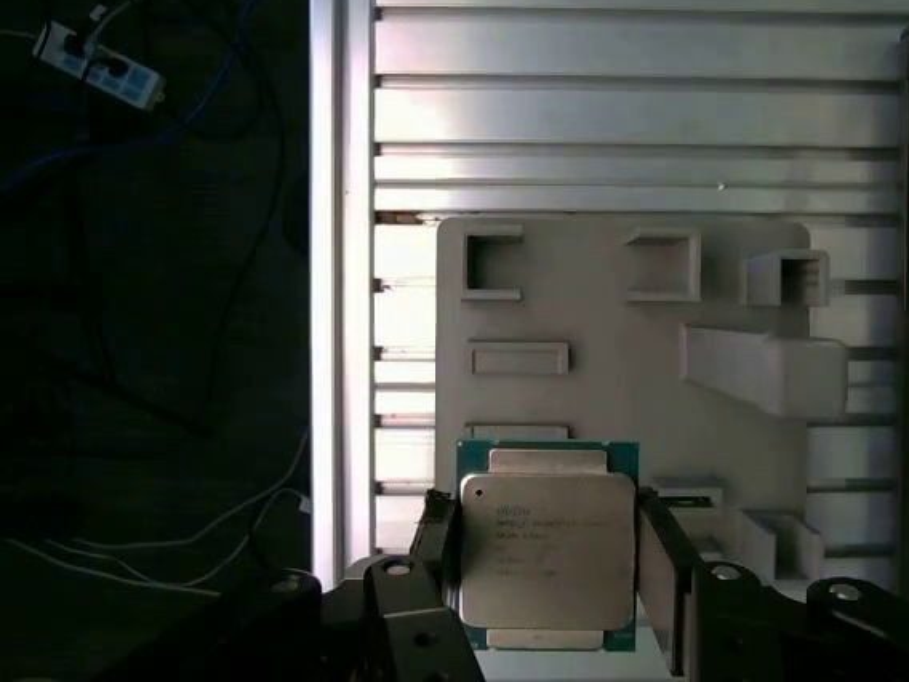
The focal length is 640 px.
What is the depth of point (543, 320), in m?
0.36
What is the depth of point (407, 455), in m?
0.37
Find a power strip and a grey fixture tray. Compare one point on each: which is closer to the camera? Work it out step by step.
Power strip: pixel (96, 61), depth: about 116.2 cm
Grey fixture tray: pixel (608, 316), depth: about 36.2 cm
Comparison: 36.2 < 116.2
Closer: grey fixture tray
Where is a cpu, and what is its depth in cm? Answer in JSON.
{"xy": [548, 543], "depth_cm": 14.9}
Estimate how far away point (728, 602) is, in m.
0.10
